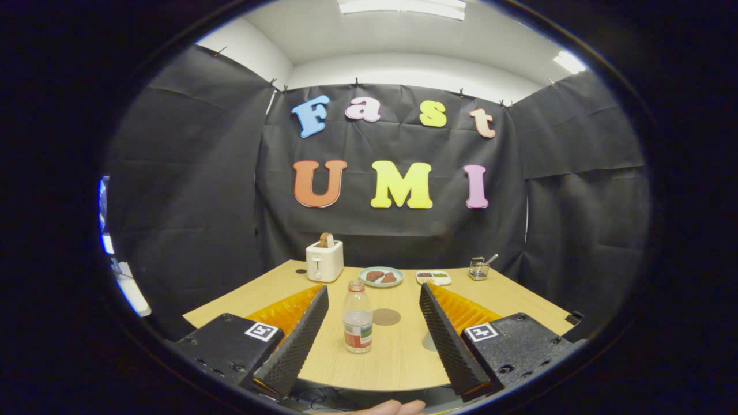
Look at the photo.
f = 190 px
What distance separates the round brown coaster at (387, 316) from the camera?
a. 49.4 cm b. 79.5 cm
Answer:
a
How far off is the small white dish at (433, 278) from the point at (374, 253)?
a. 36.9 cm b. 19.8 cm c. 10.6 cm
Answer:
a
what's the real distance the round brown coaster at (387, 316) to the white toaster at (324, 261)
a. 36.3 cm b. 23.1 cm
Answer:
a
Of the point at (462, 181) and the white toaster at (324, 261), which sits deeper in the scene?
a. the point at (462, 181) b. the white toaster at (324, 261)
Answer:
a
Depth of the small white dish at (433, 278) from the viewer?
a. 233.9 cm b. 135.2 cm c. 78.1 cm
Answer:
c
Tell me which of the point at (456, 142) and the point at (470, 280) is more distant from the lens.
a. the point at (470, 280) b. the point at (456, 142)
Answer:
b
Along the viewing direction, how far away is the point at (349, 301)?
a. 9.0 cm b. 16.3 cm c. 29.6 cm
Answer:
c
How far into the scene is the point at (410, 121), counting from the camera?
a. 168.2 cm b. 67.8 cm c. 106.8 cm d. 43.1 cm
Answer:
c
